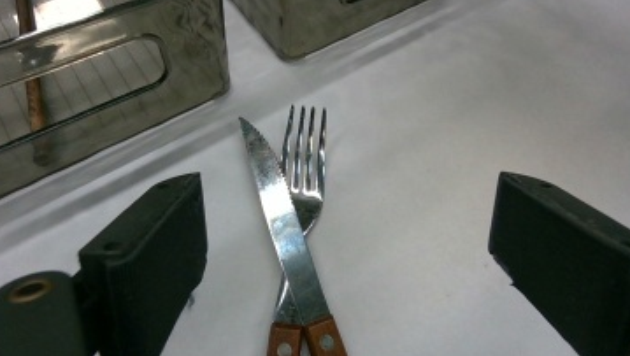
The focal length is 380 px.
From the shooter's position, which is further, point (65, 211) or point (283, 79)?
point (283, 79)

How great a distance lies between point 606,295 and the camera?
66 mm

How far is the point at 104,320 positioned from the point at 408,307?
138 millimetres

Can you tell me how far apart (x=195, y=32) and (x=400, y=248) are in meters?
0.14

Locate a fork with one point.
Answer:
[302,162]

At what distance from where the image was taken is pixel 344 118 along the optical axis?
217 mm

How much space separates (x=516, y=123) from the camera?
229 millimetres

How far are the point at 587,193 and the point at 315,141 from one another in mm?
156

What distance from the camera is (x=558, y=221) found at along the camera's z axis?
74 mm

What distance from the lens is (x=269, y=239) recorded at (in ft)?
0.60

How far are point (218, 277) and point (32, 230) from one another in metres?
0.09

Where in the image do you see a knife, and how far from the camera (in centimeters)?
(286, 227), 17.9 centimeters

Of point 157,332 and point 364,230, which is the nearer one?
point 157,332

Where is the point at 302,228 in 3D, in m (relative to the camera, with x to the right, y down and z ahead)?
(-0.006, 0.024, 0.183)

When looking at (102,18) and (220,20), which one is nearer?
(102,18)

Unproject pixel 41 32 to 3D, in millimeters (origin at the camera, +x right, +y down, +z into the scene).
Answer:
(-93, -49, 127)

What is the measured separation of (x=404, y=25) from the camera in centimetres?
25.7

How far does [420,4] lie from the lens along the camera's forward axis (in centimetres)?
26.9

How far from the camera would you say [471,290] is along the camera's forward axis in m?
0.18
